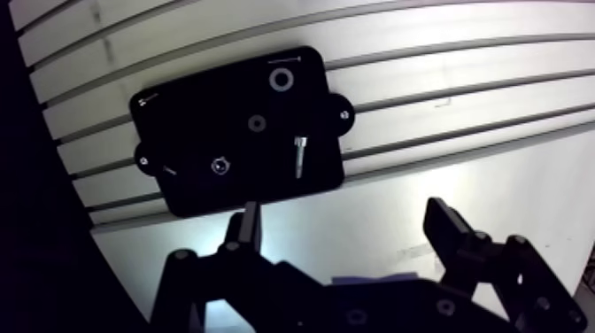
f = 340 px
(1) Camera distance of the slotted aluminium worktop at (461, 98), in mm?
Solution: 333 millimetres
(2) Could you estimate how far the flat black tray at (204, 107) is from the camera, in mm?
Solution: 334 millimetres
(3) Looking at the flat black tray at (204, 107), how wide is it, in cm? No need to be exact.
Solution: 15 centimetres
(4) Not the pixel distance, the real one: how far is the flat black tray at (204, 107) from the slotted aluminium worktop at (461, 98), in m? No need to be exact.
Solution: 0.28 metres
